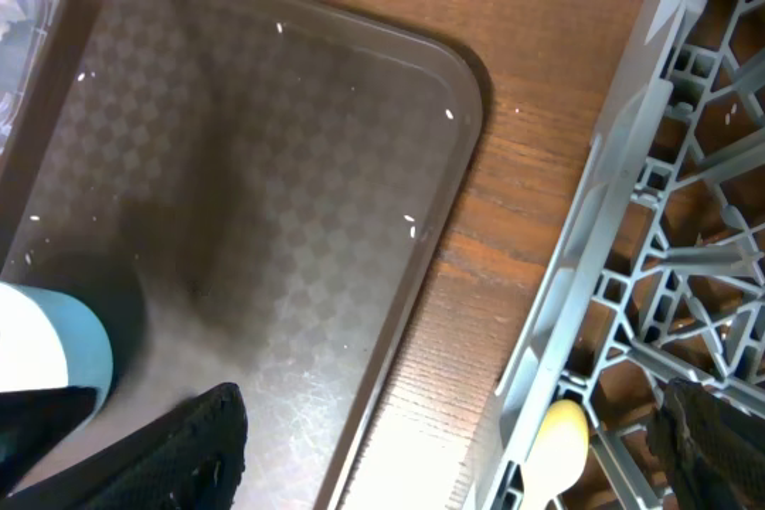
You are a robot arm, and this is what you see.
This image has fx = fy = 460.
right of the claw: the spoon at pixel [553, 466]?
Yes
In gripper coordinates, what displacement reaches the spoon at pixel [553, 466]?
Right: 2.2 inches, then down: 5.1 inches, then forward: 3.9 inches
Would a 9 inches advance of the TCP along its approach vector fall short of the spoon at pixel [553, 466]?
No
